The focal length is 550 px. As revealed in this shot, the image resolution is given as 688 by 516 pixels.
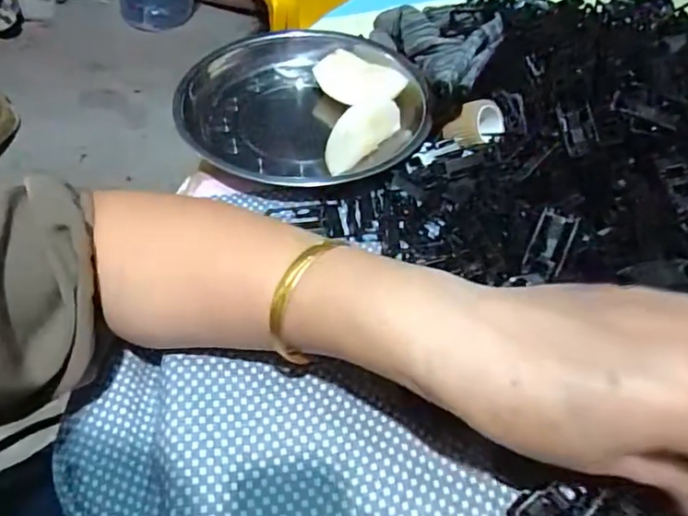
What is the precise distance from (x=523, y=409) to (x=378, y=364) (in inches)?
2.07

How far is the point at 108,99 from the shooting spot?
1.794 m

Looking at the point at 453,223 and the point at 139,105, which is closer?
the point at 453,223

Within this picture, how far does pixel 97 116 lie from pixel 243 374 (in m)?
1.821

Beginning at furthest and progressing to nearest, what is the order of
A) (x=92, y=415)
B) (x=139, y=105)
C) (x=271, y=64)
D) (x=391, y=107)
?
(x=139, y=105) → (x=271, y=64) → (x=391, y=107) → (x=92, y=415)

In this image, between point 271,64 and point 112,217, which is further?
point 271,64

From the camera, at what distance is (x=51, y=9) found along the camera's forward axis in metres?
2.181

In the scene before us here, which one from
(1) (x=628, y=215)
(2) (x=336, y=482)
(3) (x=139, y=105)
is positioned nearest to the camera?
(2) (x=336, y=482)

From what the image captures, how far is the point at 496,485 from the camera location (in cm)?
26.4

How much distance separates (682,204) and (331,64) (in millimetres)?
249

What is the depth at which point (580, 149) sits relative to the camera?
0.358m

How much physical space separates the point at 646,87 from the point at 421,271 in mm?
227

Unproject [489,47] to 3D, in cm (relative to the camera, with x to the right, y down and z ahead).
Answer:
(10.1, -15.0, 39.2)

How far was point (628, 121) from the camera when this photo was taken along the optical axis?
35.1cm

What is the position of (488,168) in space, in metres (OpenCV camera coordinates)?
(0.092, -0.059, 0.364)

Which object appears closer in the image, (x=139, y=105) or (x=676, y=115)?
(x=676, y=115)

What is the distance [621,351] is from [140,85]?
1.899m

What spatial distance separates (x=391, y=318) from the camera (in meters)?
0.213

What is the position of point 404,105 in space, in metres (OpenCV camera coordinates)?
(0.046, -0.121, 0.432)

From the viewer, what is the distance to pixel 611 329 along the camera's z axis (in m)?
0.194

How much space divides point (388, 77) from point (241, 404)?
261 millimetres

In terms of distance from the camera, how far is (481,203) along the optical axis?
352 mm

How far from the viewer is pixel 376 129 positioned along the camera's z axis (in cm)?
39.1
